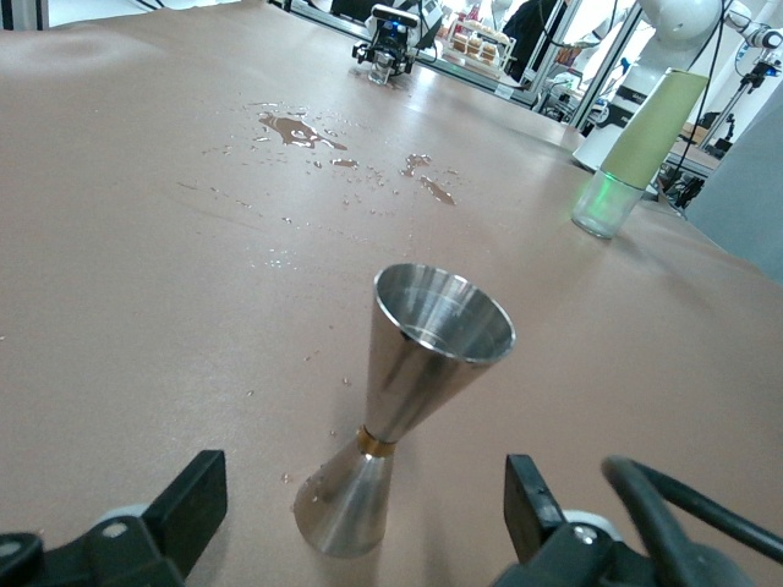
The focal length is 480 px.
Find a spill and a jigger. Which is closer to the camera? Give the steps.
Spill: pixel (297, 133), depth ~ 60.4 cm
Jigger: pixel (438, 333), depth ~ 17.1 cm
Compare the depths: 17.1 < 60.4
Answer: jigger
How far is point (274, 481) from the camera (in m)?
0.210
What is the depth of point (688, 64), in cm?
98.5
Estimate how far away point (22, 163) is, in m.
0.338
